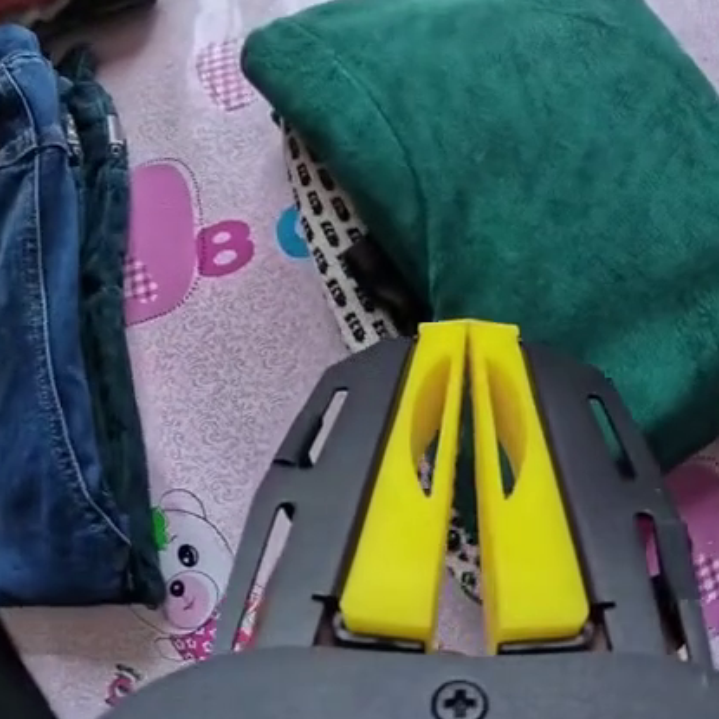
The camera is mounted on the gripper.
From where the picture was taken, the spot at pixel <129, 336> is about 33cm away.
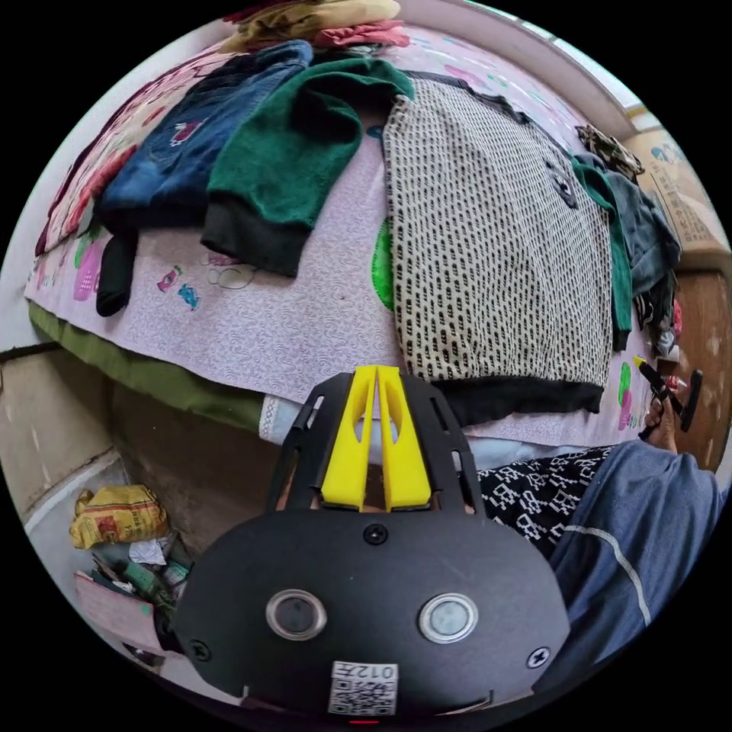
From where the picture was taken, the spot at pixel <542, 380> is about 24cm away.
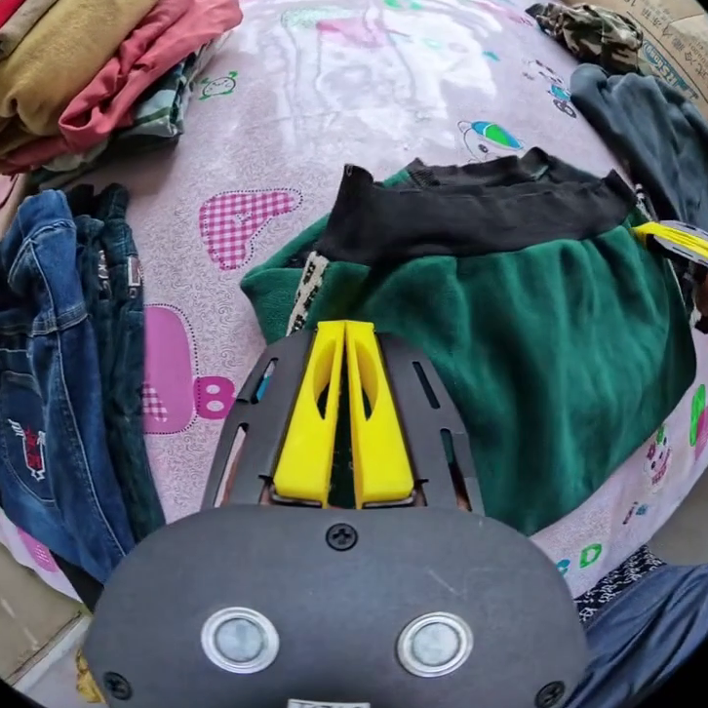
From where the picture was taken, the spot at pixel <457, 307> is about 18cm away.
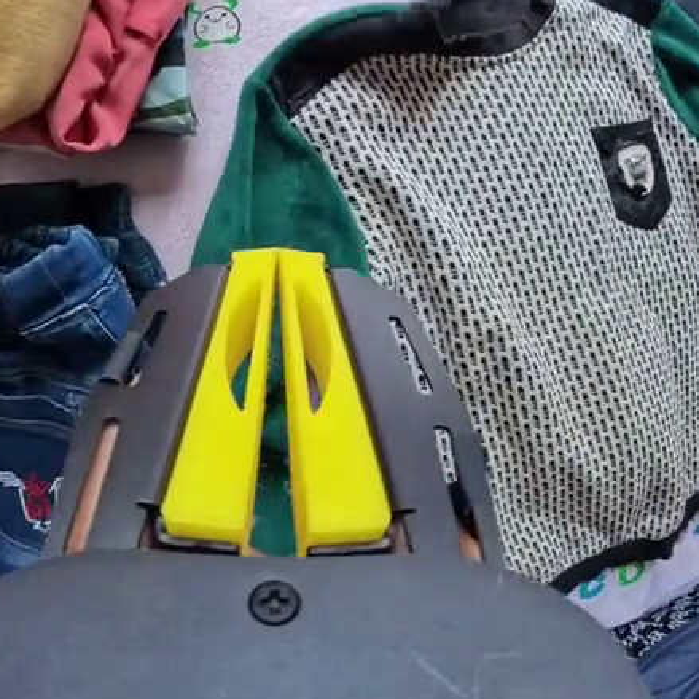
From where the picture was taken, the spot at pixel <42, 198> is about 34cm away.
